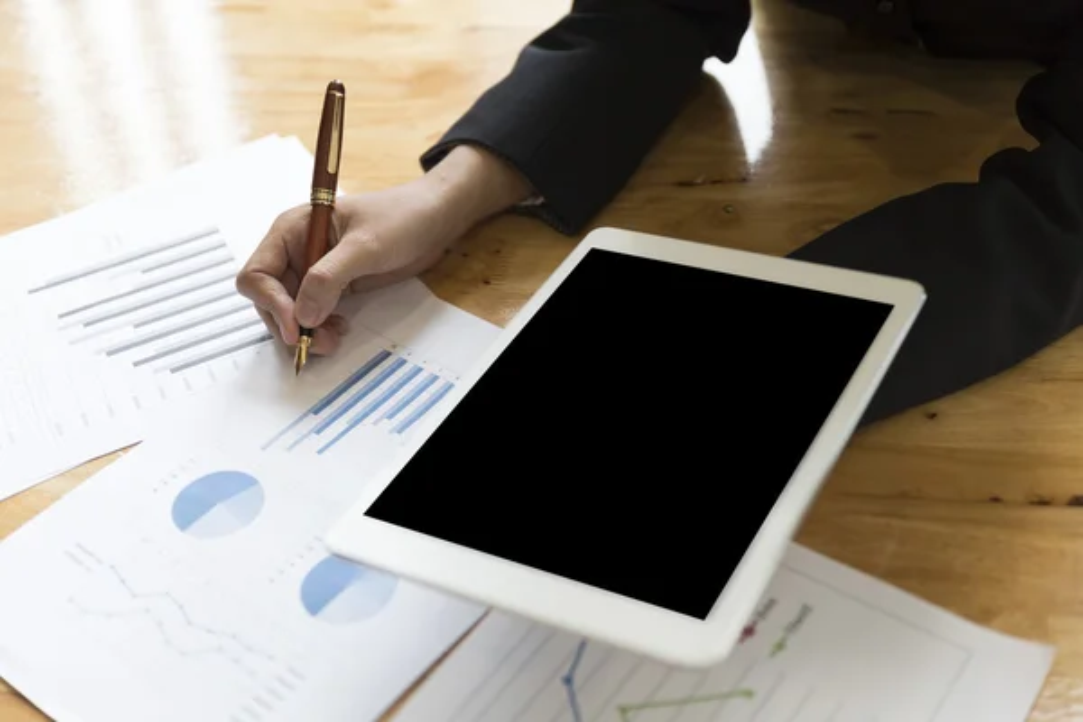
object width the pen at (323, 192): 1.2 centimeters
the pen at (323, 192) depth (from camera): 93.8 centimeters
the tablet at (636, 441) width: 16.5 centimeters
the tablet at (636, 441) or the pen at (323, 192) larger: The tablet
the pen clip at (336, 134) length estimate: 4.3 centimeters
more distant: the pen clip at (336, 134) or the tablet at (636, 441): The pen clip
Euclidean distance the pen clip at (336, 134) to the pen at (323, 192): 3.4 centimeters
